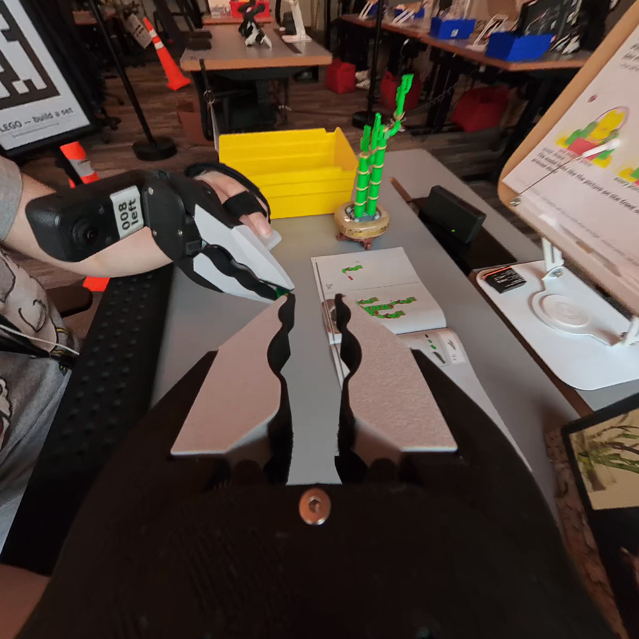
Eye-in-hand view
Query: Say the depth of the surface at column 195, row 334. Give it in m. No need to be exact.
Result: Looks like 0.39 metres.
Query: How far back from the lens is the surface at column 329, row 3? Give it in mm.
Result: Approximately 4506 millimetres.
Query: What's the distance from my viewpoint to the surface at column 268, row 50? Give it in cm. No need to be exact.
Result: That's 149 centimetres.
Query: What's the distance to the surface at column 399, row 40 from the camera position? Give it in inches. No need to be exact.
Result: Estimated at 111 inches.
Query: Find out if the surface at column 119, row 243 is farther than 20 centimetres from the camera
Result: yes
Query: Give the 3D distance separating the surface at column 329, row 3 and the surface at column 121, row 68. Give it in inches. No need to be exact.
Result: It comes to 176 inches.
